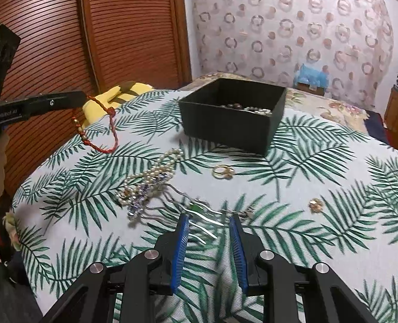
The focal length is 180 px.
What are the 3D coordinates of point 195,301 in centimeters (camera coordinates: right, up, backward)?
(-0.4, -10.5, -10.9)

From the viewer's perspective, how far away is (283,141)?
244mm

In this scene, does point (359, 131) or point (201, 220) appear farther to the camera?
point (359, 131)

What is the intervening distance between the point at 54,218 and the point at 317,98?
1455 millimetres

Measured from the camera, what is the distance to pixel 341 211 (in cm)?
14.5

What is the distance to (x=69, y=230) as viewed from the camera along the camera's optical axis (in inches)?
6.60

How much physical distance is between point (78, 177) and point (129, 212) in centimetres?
14.0

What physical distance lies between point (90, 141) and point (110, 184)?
0.529 ft

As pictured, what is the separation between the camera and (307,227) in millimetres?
142

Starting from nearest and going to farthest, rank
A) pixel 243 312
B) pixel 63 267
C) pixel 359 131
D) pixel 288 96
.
pixel 243 312
pixel 63 267
pixel 359 131
pixel 288 96

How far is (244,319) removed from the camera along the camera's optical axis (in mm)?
93

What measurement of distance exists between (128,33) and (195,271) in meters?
1.18

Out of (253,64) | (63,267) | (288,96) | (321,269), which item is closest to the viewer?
(321,269)

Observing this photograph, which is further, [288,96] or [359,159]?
[288,96]

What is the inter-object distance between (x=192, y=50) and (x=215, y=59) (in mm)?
328

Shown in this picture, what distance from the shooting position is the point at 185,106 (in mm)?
243

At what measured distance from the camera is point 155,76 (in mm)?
1148

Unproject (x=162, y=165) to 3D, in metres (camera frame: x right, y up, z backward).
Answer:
(-0.048, -0.004, -0.235)

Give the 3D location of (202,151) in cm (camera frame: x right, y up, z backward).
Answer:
(0.5, 1.3, -24.6)

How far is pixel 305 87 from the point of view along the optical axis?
151.5 centimetres

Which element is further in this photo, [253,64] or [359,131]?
[253,64]

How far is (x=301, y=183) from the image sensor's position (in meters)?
0.18

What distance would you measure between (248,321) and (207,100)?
0.31 meters
